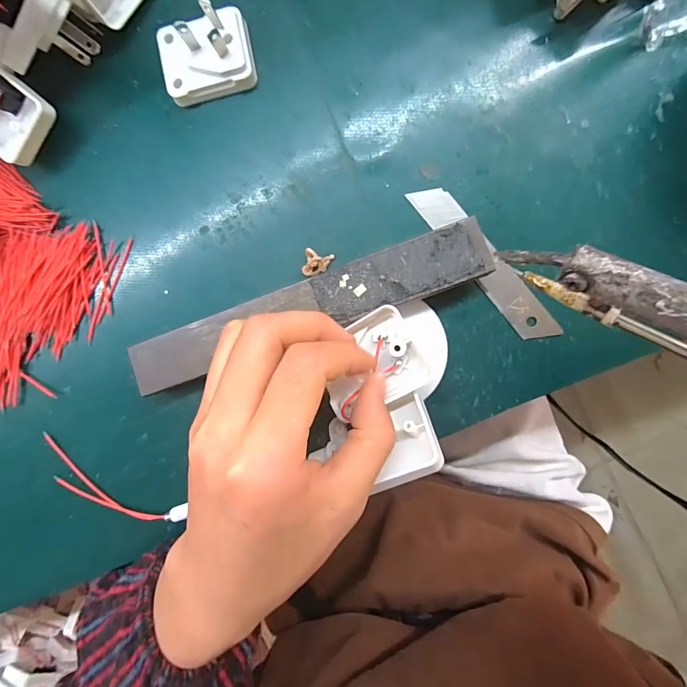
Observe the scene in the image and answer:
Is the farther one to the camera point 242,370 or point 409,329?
point 409,329

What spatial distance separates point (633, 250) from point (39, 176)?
12.85 inches

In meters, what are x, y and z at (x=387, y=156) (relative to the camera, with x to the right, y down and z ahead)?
(0.023, -0.100, 0.204)

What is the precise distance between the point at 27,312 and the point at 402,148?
8.94 inches

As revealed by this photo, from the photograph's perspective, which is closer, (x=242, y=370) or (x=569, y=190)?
(x=242, y=370)

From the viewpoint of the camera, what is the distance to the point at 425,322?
206 millimetres

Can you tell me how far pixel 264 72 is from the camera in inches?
8.02

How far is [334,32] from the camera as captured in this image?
197mm

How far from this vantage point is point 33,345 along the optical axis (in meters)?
0.221

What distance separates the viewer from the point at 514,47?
7.65 inches

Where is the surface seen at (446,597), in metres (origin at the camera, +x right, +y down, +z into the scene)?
(0.076, 0.187, 0.308)

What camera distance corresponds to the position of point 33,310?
212mm

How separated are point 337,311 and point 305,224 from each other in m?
0.054

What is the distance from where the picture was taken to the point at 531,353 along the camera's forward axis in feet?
0.684

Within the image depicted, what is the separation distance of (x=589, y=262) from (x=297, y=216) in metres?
0.139

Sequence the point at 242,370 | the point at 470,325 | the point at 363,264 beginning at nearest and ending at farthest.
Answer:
the point at 242,370 → the point at 363,264 → the point at 470,325

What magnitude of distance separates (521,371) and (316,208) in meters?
0.137

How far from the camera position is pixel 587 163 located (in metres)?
0.198

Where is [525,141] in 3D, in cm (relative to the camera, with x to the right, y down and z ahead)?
(9.2, -10.3, 19.9)

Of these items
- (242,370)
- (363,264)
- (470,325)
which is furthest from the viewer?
(470,325)

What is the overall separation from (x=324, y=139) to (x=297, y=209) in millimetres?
40

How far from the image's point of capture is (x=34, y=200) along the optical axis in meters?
0.212

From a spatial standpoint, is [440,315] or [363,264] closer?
[363,264]
